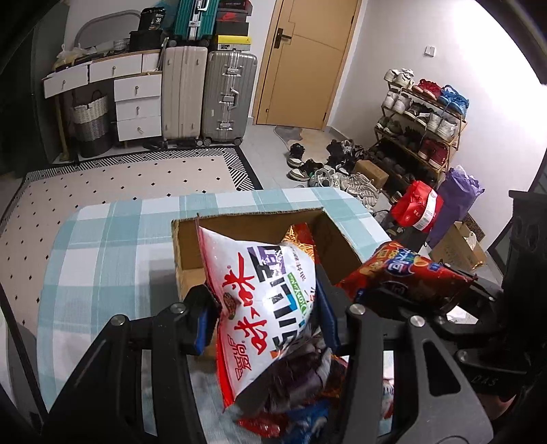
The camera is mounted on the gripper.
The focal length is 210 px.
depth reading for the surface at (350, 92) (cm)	197.4
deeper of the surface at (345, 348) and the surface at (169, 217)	surface at (169, 217)
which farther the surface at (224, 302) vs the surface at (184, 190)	surface at (184, 190)
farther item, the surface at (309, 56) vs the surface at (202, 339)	surface at (309, 56)
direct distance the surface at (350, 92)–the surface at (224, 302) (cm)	255.8
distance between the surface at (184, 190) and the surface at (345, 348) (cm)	114.9
